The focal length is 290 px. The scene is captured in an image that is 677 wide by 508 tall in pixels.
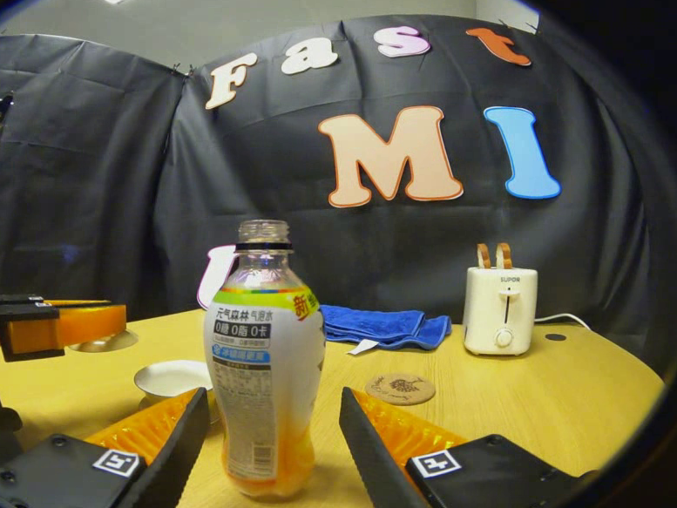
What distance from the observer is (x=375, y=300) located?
79.6cm

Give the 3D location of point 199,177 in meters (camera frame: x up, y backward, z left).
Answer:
(0.357, -0.961, 0.532)

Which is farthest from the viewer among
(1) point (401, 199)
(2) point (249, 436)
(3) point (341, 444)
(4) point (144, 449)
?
(1) point (401, 199)

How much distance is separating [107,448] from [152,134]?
4.482 ft

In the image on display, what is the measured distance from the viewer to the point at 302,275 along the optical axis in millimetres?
859

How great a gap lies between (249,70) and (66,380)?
52.03 inches

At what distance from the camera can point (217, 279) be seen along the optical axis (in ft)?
2.920

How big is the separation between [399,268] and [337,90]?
2.288 feet

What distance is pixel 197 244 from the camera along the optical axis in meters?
0.937

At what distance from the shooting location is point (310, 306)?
12.4 cm

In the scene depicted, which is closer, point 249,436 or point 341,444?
point 249,436

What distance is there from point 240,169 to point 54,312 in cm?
91.3

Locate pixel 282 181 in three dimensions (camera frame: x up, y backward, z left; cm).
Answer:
(27.3, -87.7, 17.5)

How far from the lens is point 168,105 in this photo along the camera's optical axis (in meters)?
0.999

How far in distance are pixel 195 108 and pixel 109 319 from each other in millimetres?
1234

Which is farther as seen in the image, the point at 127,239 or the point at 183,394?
the point at 127,239

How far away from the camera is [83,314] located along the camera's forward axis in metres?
0.148

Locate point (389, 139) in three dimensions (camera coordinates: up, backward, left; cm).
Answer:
(37.9, -75.4, -16.6)

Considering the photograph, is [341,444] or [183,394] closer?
[183,394]

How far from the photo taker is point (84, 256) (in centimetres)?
73.9

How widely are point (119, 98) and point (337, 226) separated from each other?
4.257 ft

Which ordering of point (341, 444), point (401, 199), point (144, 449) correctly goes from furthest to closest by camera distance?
1. point (401, 199)
2. point (341, 444)
3. point (144, 449)

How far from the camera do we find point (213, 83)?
3.153 ft
